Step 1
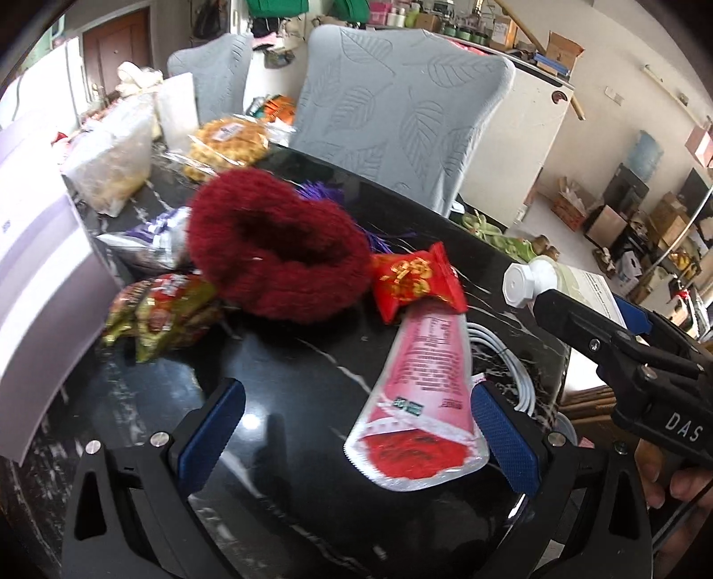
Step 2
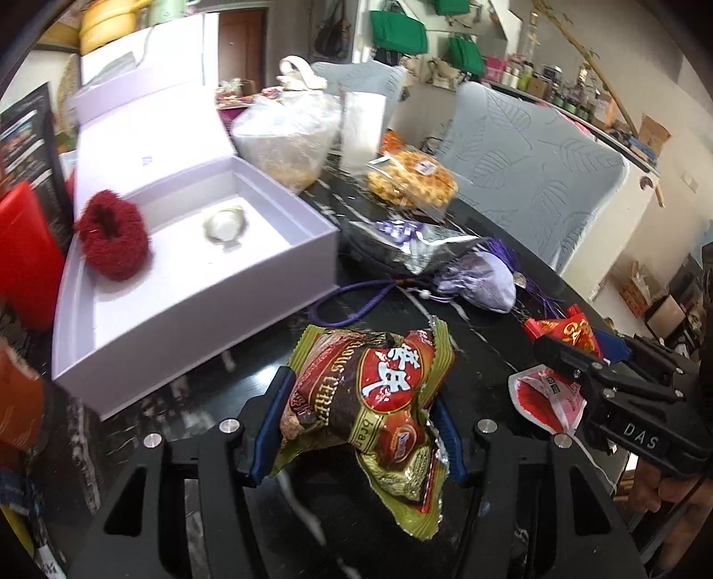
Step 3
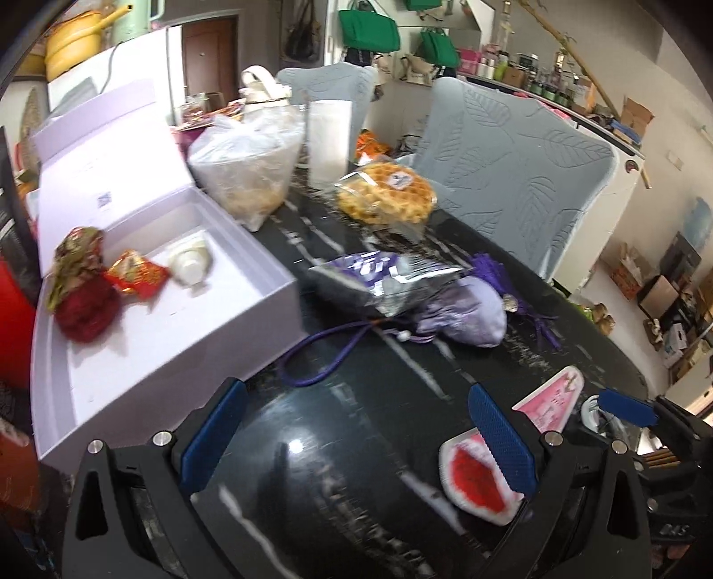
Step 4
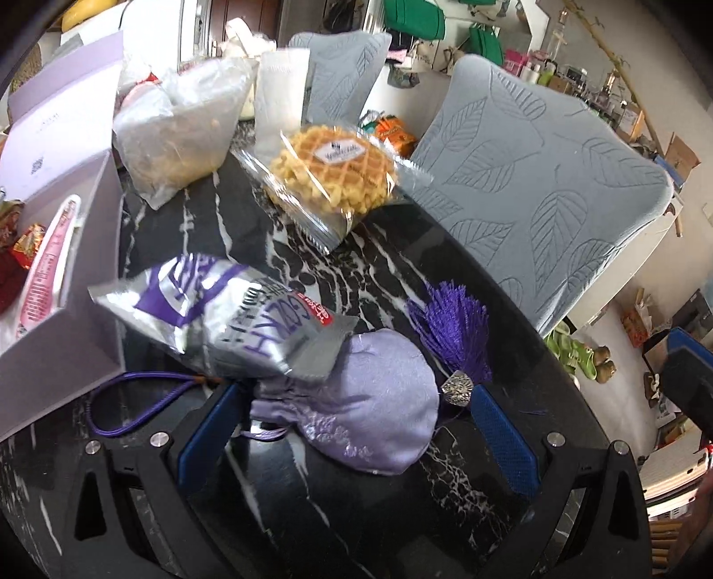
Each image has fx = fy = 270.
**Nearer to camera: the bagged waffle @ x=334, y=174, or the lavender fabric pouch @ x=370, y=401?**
The lavender fabric pouch.

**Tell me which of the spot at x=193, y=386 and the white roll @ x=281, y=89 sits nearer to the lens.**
The spot at x=193, y=386.

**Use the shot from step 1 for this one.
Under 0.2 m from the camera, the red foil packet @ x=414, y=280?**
Yes.

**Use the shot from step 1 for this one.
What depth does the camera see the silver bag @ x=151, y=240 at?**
0.153 m.

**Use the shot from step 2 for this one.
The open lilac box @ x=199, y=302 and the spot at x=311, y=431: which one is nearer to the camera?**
The spot at x=311, y=431.

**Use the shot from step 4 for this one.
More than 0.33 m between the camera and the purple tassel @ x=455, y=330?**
No.

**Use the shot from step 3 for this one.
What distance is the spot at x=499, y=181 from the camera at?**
0.469 m.

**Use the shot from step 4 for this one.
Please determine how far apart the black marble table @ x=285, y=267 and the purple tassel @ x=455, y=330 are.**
0.112 m.

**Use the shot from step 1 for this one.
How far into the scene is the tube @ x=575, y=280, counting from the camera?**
0.118 m.

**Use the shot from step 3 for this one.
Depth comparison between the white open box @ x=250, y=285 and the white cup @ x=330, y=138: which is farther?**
The white cup.

